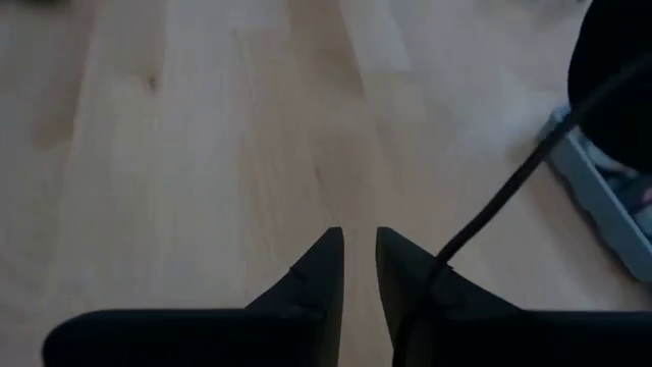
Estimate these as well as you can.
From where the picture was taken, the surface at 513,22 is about 29.8 cm away.
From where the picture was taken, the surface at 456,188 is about 20.5 cm away.
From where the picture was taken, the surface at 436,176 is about 20.6 cm away.
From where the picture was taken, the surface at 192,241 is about 16.3 cm away.
